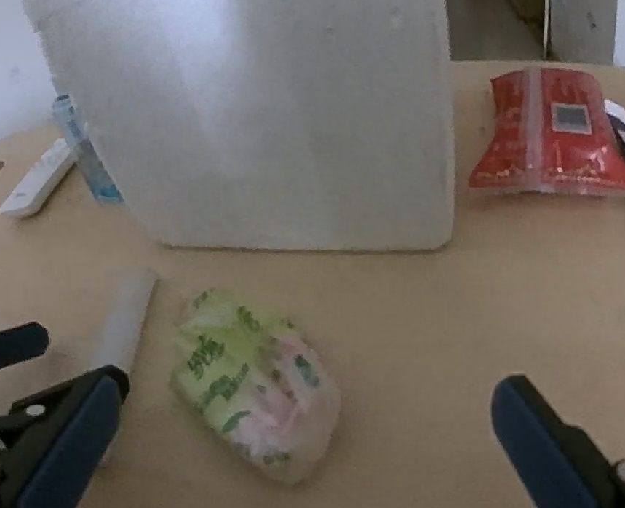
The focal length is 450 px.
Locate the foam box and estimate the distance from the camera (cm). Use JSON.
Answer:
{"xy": [275, 81], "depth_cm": 15.5}

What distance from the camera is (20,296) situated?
0.257 m

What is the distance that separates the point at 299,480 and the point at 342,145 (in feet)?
0.415

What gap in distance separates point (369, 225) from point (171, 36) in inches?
4.56

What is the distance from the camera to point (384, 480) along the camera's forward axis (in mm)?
139

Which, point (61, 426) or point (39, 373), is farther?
point (39, 373)

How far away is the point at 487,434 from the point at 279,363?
0.259 feet

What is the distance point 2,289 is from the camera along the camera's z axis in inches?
10.55

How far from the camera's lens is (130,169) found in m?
0.208

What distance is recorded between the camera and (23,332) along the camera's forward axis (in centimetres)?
19.1

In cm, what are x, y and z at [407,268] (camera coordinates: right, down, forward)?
(4.4, 0.7, 20.3)

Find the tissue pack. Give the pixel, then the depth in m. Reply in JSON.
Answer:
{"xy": [253, 380], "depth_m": 0.152}

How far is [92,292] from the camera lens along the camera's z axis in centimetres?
24.1

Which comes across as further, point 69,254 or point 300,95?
point 69,254

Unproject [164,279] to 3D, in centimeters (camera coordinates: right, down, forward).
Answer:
(-8.1, 1.4, 23.6)

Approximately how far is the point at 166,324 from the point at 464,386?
141 millimetres

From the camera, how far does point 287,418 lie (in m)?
0.136

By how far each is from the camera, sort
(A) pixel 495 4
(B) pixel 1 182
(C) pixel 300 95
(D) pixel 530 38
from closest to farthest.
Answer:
(C) pixel 300 95 → (B) pixel 1 182 → (D) pixel 530 38 → (A) pixel 495 4

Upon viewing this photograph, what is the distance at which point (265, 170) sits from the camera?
18.8 cm
